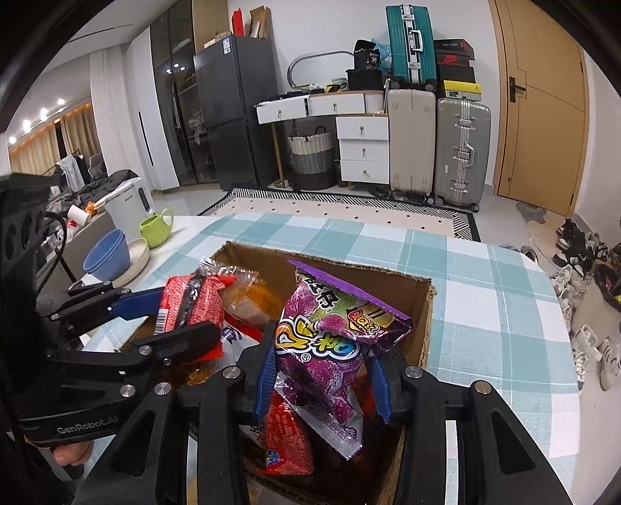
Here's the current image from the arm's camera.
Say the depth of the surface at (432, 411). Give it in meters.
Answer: 0.05m
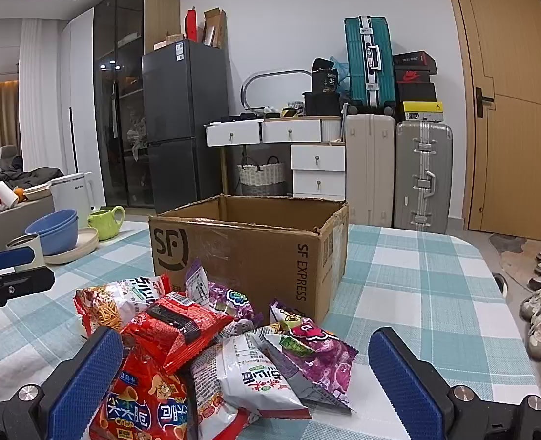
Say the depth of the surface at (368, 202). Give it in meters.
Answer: 2.03m
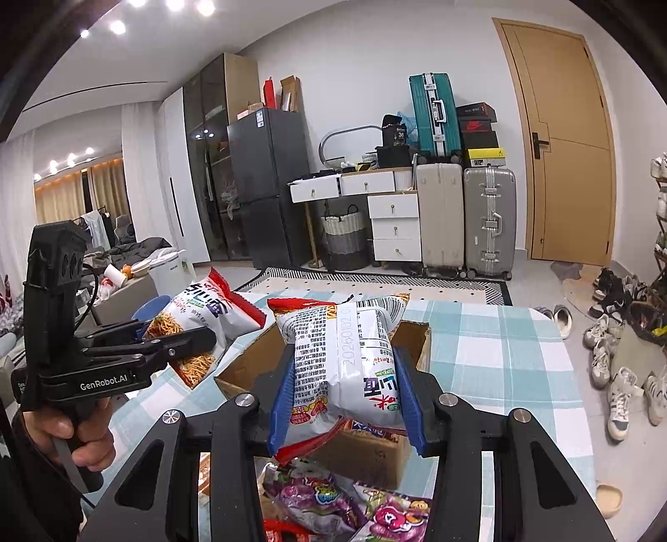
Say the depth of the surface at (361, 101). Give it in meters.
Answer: 2.14m
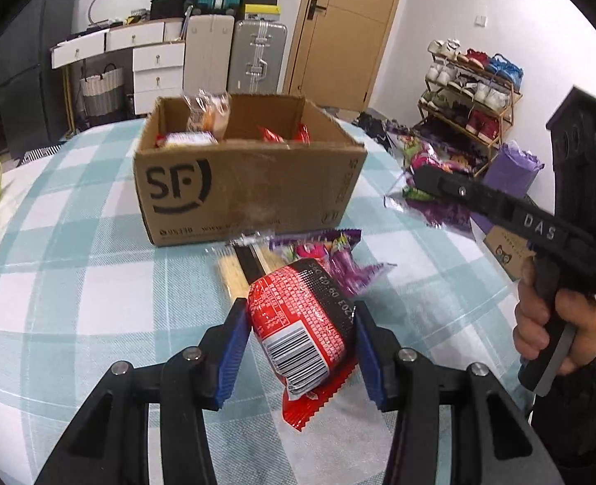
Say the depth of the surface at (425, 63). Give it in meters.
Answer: 2.03m
